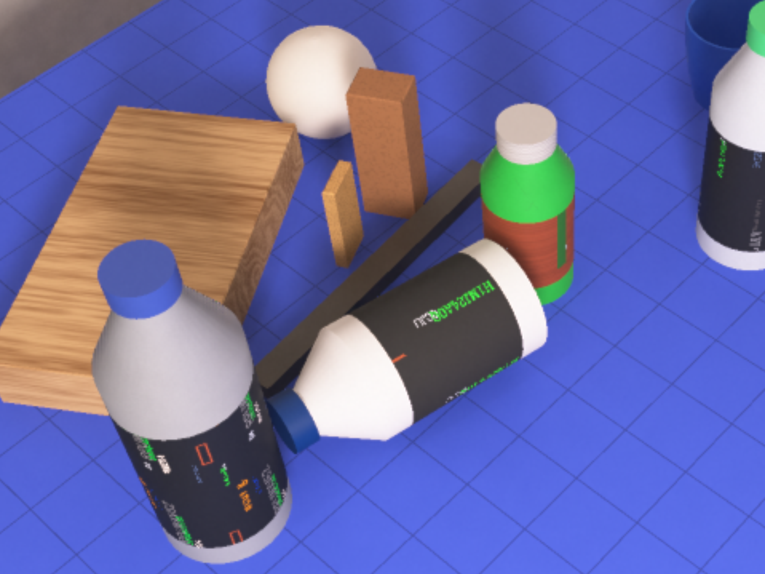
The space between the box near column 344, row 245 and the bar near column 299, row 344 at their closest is 1.1 cm.
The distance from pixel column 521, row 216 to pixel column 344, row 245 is 11.5 cm.
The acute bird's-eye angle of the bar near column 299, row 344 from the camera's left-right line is 50°.
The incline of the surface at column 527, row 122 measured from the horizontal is 0°.
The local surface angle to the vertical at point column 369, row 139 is 0°.
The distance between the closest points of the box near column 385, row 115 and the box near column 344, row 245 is 1.8 cm.
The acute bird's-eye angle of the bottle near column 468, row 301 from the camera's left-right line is 33°.
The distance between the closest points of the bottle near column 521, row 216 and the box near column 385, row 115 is 5.3 cm.
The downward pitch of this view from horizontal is 49°.
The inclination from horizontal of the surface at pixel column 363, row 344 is 8°.
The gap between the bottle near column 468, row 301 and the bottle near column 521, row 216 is 0.9 cm.
